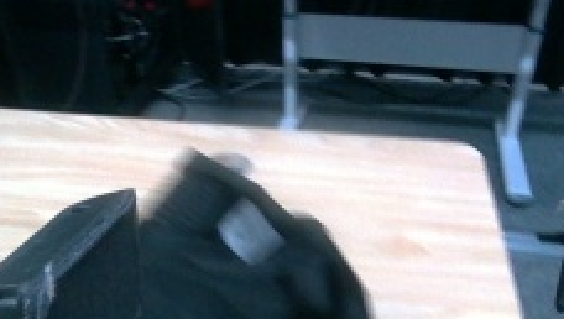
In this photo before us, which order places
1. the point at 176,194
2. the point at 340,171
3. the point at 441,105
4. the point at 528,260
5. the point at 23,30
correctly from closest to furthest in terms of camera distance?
1. the point at 176,194
2. the point at 340,171
3. the point at 528,260
4. the point at 23,30
5. the point at 441,105

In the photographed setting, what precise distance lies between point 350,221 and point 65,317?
39.3 cm

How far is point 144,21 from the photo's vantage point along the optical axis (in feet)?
6.907

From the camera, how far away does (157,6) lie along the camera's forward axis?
85.61 inches

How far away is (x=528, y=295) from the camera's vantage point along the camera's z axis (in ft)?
3.907

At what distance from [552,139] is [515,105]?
23.4cm

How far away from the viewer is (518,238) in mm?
1366

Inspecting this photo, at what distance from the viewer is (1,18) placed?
1549 mm

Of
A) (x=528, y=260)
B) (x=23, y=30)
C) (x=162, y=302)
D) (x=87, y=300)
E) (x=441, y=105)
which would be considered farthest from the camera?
(x=441, y=105)

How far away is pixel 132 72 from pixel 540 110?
156.5cm

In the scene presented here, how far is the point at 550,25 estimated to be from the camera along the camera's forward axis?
2.078 meters

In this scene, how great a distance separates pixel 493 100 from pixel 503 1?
1.216ft

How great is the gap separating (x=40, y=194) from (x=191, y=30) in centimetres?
177.6

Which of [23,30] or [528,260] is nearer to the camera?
[528,260]

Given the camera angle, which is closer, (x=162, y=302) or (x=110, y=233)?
(x=110, y=233)

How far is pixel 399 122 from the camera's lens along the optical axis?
1.974 meters

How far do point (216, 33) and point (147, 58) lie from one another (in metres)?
0.428

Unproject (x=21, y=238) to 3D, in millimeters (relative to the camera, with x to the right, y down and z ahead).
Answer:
(-211, 65, 436)

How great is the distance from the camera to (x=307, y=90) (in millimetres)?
2223

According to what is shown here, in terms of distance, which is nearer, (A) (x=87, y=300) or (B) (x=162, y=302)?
(A) (x=87, y=300)

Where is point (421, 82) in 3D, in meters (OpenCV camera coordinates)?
(0.590, -0.320, 2.275)

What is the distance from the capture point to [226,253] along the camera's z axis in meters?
0.182

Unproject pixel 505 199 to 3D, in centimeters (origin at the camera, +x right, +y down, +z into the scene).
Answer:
(64.8, 11.5, 153.1)
